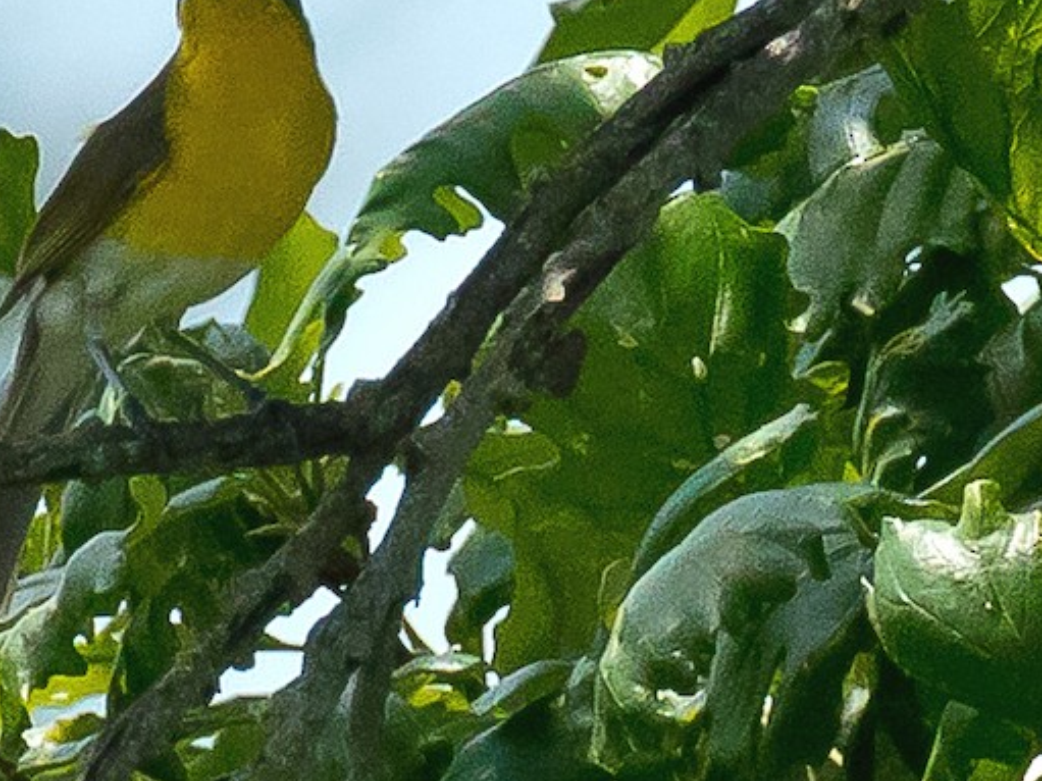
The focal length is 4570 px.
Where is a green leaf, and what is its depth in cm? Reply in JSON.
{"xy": [637, 417], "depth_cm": 92.3}
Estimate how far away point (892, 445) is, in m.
0.886
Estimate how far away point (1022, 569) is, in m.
0.794
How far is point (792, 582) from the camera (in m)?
0.810
